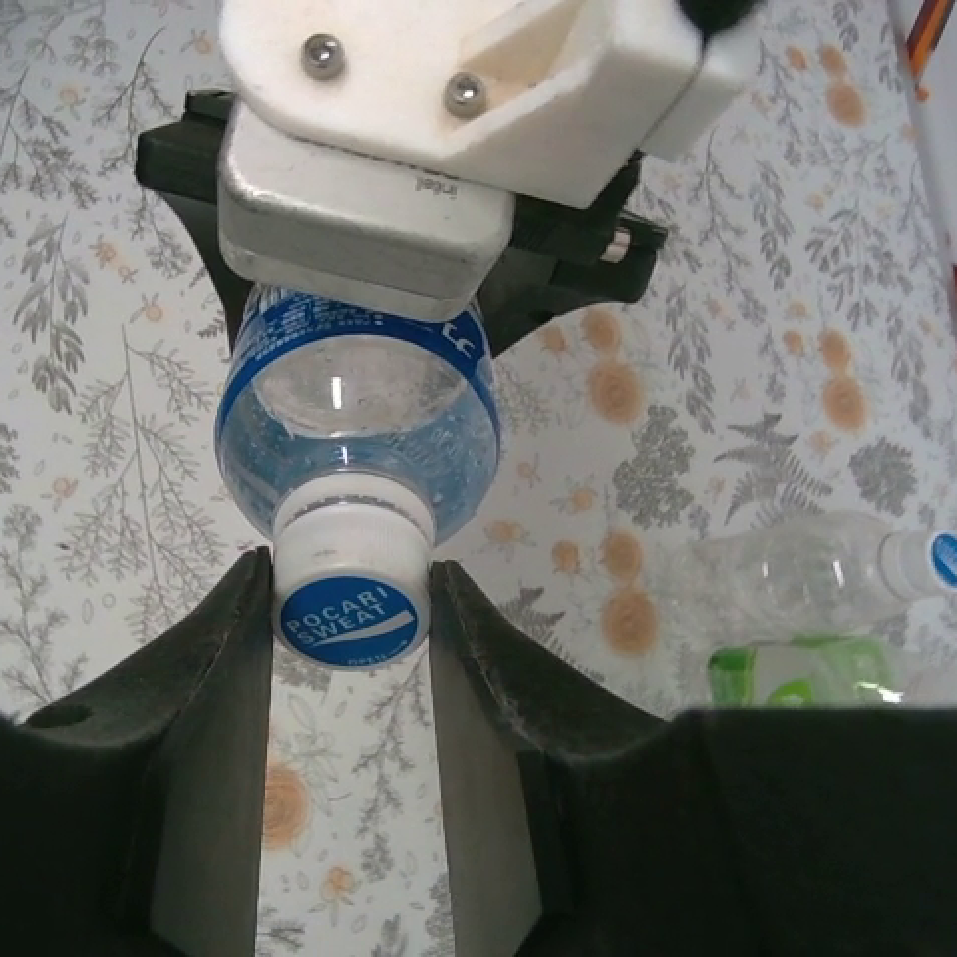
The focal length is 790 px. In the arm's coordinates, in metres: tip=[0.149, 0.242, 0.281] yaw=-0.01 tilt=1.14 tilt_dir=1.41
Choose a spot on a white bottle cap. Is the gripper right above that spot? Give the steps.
White bottle cap: at (351, 601)
Going straight down, the gripper lands at: (355, 576)
Offset right in the picture ≈ -0.003 m
Offset up in the picture ≈ -0.005 m
Picture right, in the arm's axes = (cos(yaw), sin(yaw)) = (cos(-0.01), sin(-0.01)) = (1.000, -0.010)
Picture up, in the arm's axes = (-sin(yaw), cos(yaw)) = (0.010, 1.000)
Move = offset right × picture right + offset up × picture up = -0.003 × (1.000, -0.010) + (-0.005) × (0.010, 1.000) = (-0.003, -0.005) m
Goal = tip + move = (0.149, 0.242) + (-0.003, -0.005) = (0.146, 0.237) m
Length of the move = √((-0.003)² + (-0.005)²) = 0.006 m
Lined up (within 0.02 m)? 0.006 < 0.02, so yes
